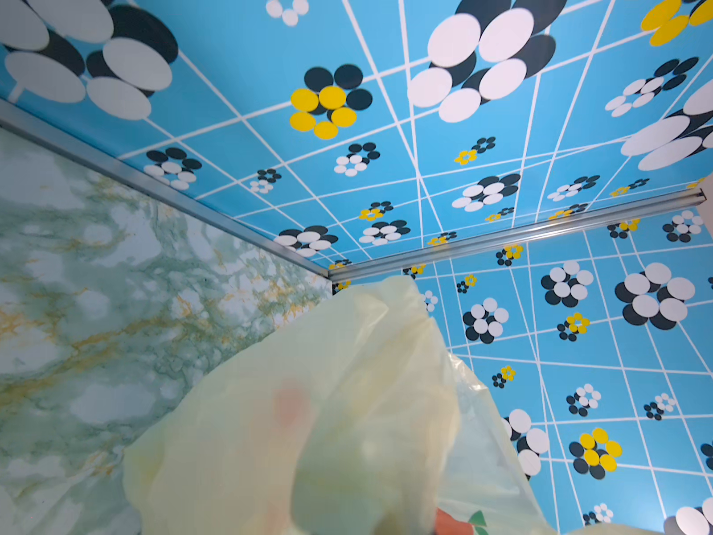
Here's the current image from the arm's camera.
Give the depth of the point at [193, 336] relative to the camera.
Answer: approximately 0.457 m
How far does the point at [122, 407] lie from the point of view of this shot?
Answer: approximately 0.364 m
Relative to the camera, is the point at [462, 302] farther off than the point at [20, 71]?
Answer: yes
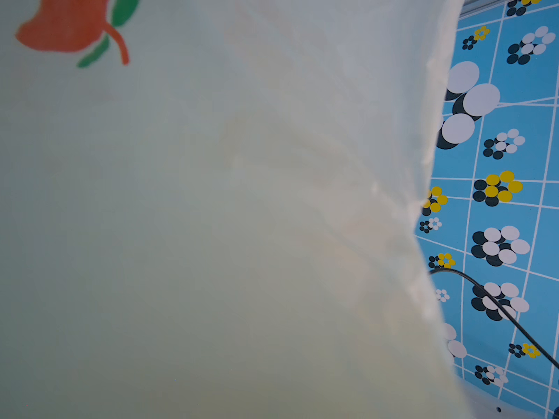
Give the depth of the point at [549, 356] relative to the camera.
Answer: approximately 0.554 m
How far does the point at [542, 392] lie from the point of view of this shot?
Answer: approximately 0.575 m
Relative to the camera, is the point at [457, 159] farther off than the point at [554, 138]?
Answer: yes
